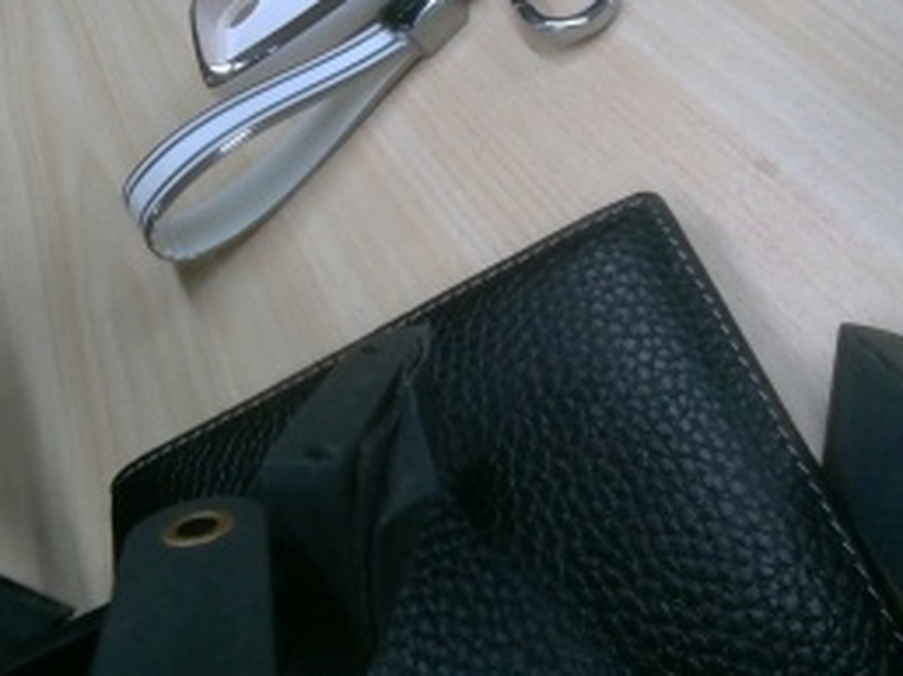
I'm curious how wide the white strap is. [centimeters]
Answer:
Roughly 2.1cm.
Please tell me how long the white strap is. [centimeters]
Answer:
around 6.9cm
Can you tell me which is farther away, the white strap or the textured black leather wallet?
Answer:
Farther: the white strap
